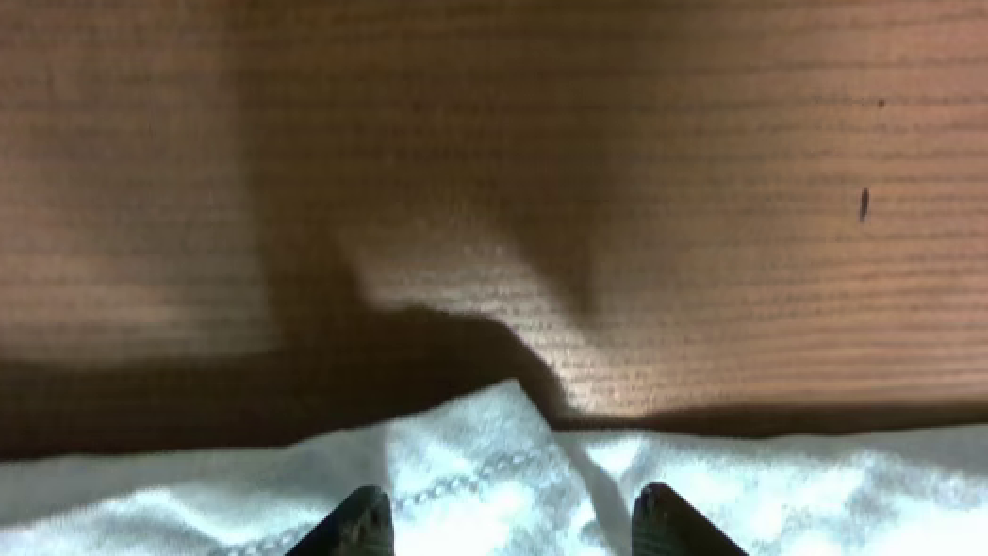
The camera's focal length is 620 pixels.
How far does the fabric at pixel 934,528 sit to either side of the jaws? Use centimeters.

9.0 right

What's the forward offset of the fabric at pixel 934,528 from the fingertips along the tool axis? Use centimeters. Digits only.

2.4

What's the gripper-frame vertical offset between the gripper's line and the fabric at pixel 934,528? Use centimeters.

2.8 down

